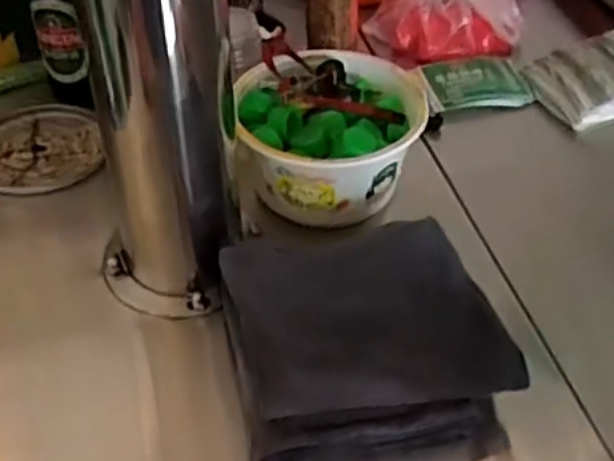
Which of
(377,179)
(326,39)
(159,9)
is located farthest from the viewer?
(326,39)

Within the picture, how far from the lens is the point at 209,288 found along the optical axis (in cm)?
66.4

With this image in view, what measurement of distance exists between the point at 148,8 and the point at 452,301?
28.9 centimetres

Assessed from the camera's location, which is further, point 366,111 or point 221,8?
point 366,111

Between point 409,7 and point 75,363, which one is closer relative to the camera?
point 409,7

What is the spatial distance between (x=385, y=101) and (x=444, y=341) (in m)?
0.273

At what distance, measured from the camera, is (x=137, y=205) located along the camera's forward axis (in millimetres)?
619

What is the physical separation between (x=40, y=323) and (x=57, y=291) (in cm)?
5.9

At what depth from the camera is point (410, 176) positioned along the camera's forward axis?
100.5 cm

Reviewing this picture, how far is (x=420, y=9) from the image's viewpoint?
92.2 centimetres

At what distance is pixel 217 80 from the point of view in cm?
57.4

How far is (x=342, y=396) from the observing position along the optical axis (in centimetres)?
52.9

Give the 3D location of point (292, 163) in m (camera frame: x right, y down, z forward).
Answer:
(-0.012, -0.055, 0.664)

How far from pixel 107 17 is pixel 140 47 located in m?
0.028

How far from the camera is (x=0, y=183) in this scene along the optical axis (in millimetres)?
767

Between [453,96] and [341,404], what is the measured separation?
1.464 ft

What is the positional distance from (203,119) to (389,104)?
0.732 ft

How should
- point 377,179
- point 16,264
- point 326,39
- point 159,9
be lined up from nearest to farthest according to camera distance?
point 159,9
point 377,179
point 326,39
point 16,264

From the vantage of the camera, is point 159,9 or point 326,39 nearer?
point 159,9

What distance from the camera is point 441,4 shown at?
3.020ft

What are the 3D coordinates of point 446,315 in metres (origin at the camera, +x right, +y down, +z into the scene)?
(0.098, 0.059, 0.568)

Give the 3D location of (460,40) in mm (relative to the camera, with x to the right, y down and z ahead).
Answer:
(172, -213, 908)

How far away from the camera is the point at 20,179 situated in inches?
30.65
